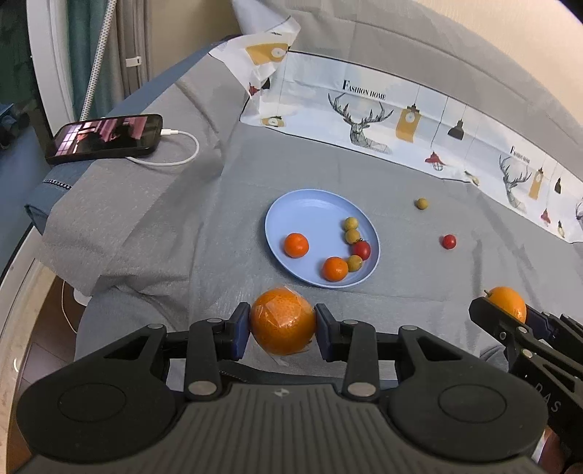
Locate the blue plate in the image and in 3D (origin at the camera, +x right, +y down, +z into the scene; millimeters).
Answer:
[292,204], at (13, -69, 470)

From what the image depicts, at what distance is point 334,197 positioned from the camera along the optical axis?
48.8 cm

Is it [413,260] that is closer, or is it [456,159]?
[413,260]

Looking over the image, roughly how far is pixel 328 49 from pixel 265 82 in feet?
0.648

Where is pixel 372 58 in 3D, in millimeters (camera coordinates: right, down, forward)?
(235, -497, 573)

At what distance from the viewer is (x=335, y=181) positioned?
553mm

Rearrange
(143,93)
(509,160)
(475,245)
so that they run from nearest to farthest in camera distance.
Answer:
1. (143,93)
2. (475,245)
3. (509,160)

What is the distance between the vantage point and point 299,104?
69.2cm

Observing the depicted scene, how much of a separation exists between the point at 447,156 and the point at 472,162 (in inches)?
4.28

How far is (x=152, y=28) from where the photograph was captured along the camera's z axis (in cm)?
67.9

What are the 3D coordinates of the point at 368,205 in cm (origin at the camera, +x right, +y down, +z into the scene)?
(17.1, -8.0, 53.2)

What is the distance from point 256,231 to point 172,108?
23.6 centimetres

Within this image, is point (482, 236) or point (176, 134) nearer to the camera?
point (176, 134)

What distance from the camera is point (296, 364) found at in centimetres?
33.5

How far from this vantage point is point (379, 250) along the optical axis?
0.432 m

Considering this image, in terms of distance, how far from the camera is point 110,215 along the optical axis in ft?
0.767

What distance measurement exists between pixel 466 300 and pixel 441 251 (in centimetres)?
11.7

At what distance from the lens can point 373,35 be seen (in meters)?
0.528
